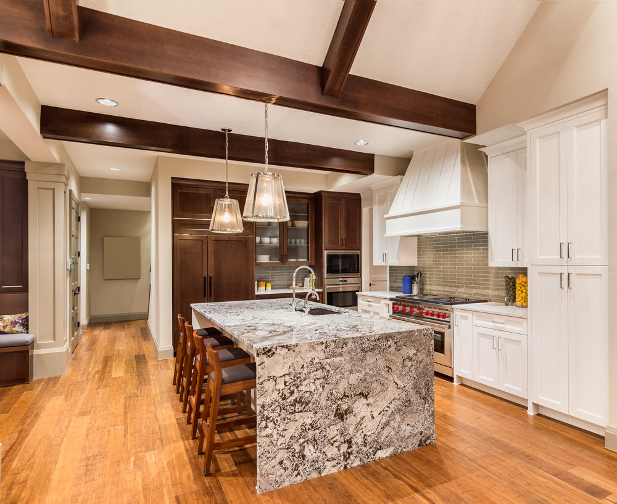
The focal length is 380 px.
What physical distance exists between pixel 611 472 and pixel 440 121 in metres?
2.95

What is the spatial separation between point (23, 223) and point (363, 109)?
14.0ft

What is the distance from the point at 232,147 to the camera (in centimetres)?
433

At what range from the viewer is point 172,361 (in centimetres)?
519

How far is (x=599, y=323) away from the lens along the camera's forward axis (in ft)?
9.17

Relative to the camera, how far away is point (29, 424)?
320 centimetres

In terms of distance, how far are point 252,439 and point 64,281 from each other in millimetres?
3531

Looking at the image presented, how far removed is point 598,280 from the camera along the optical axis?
110 inches

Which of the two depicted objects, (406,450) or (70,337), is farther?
(70,337)

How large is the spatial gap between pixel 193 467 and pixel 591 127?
377cm

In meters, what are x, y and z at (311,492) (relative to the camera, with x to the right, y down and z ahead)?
(0.02, 1.43, 2.24)

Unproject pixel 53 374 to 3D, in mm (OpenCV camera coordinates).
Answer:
(-3075, 1484, 4559)

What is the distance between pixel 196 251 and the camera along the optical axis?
5586 mm

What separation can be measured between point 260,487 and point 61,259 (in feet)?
13.0

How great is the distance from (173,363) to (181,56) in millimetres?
3904

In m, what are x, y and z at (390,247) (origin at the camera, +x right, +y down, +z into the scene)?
(1.24, -0.07, 5.69)

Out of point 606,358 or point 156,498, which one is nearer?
point 156,498

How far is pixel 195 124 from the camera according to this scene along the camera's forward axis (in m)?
3.99

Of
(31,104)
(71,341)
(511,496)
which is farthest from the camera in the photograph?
(71,341)

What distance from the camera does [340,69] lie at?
2.81 metres

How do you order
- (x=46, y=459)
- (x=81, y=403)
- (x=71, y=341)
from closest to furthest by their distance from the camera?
1. (x=46, y=459)
2. (x=81, y=403)
3. (x=71, y=341)

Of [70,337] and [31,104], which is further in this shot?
[70,337]

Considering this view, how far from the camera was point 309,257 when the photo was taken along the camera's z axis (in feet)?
22.1
